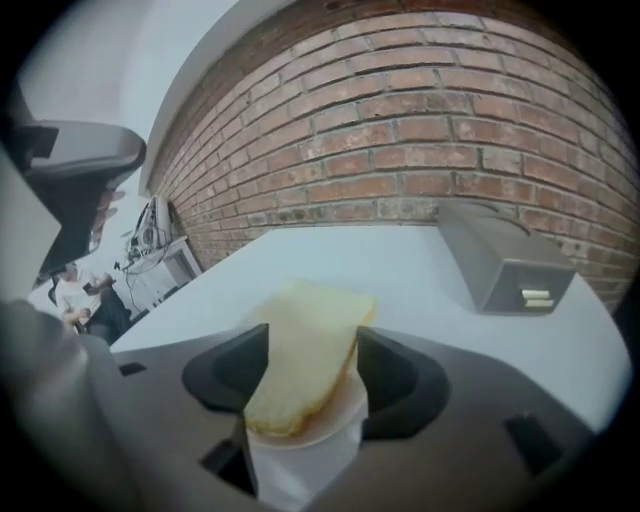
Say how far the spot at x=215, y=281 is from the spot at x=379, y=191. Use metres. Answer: 0.406
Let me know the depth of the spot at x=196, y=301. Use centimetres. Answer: 22.2
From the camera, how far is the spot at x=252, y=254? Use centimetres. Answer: 35.5
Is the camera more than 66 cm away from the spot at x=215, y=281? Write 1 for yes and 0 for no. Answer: 0
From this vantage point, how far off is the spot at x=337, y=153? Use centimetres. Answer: 31.5
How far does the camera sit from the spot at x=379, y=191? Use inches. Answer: 12.6
